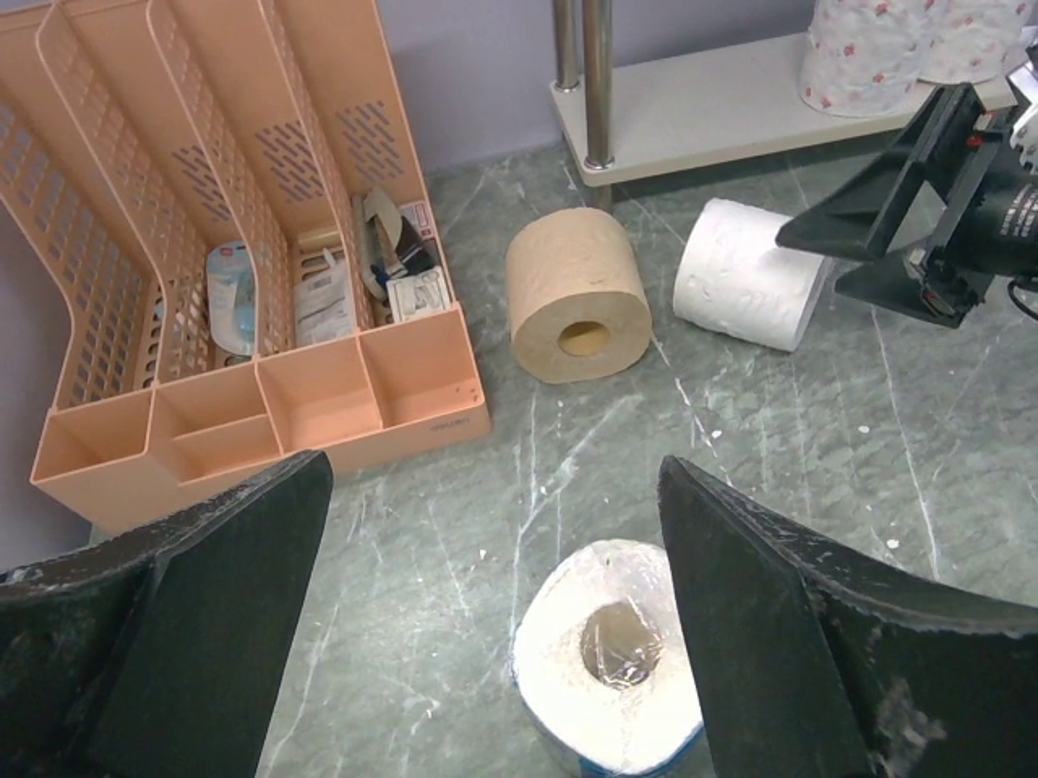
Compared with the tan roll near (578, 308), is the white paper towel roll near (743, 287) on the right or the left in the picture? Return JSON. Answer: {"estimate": "right"}
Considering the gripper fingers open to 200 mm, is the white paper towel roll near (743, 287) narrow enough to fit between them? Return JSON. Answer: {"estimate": true}
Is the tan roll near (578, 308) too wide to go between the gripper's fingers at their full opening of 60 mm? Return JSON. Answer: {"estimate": true}
